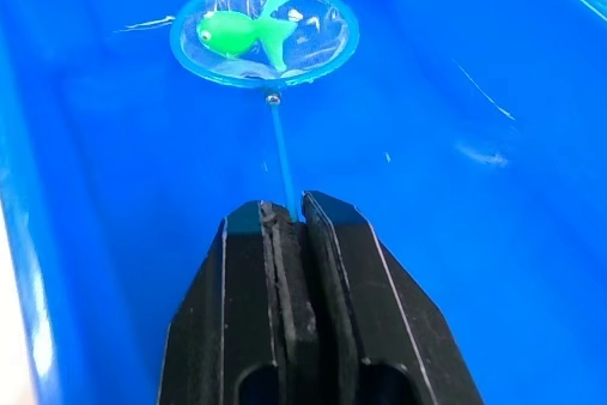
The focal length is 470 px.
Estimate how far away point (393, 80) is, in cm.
22.3
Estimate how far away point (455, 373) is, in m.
0.056
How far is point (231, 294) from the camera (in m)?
0.062
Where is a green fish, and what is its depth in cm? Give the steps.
Location: (228, 35)
Opposite edges: (210, 10), (292, 32)
Span in the image = √((292 - 210)² + (32 - 10)²) = 85 px
Physical span ≈ 3.5 cm
Distance = focal length × physical span / span in the image = 470 × 3.5 / 85 = 19.4 cm
